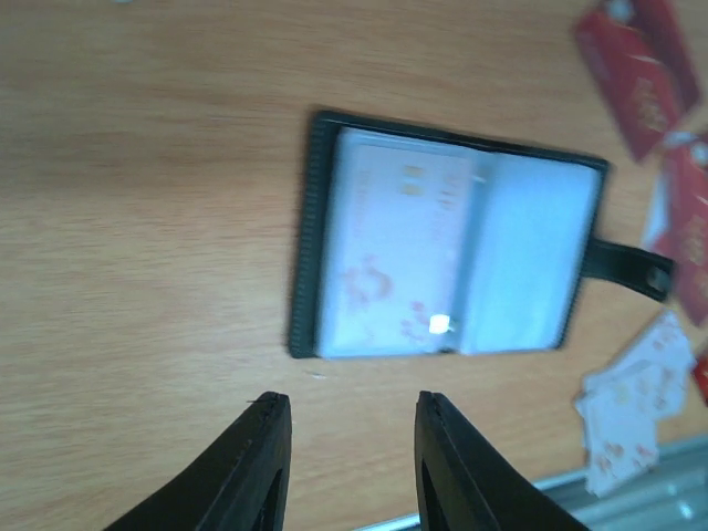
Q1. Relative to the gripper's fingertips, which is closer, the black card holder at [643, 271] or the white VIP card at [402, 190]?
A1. The white VIP card

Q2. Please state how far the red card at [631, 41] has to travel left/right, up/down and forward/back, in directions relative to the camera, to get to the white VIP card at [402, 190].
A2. 11.4 cm to the left, 7.7 cm down, 2.8 cm back

